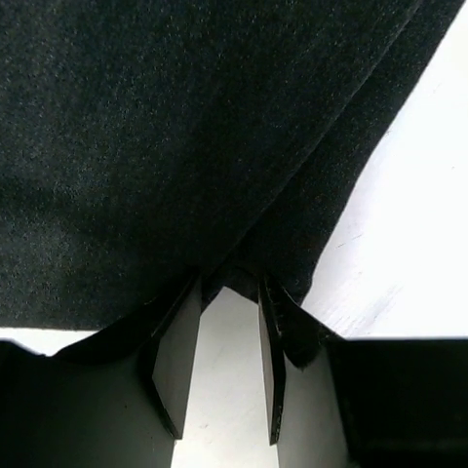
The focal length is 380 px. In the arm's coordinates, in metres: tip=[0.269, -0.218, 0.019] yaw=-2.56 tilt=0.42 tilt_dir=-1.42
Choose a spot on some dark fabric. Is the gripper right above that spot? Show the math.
Dark fabric: pixel (133, 128)
Where the gripper would land: (226, 275)
Gap right in the picture ~ -0.028 m
Gap up in the picture ~ 0.059 m
Picture right, in the arm's axes = (cos(yaw), sin(yaw)) = (cos(-2.56), sin(-2.56)) = (-0.836, -0.549)
Picture up, in the arm's axes = (-sin(yaw), cos(yaw)) = (0.549, -0.836)
Move = gap right * picture right + gap up * picture up = -0.028 * (-0.836, -0.549) + 0.059 * (0.549, -0.836) = (0.056, -0.034) m
Goal = tip + move = (0.269, -0.218) + (0.056, -0.034) = (0.325, -0.252) m
Length of the move = sqrt(0.056**2 + (-0.034)**2) = 0.066 m
Lined up (within 0.02 m)? 0.066 >= 0.02, so no
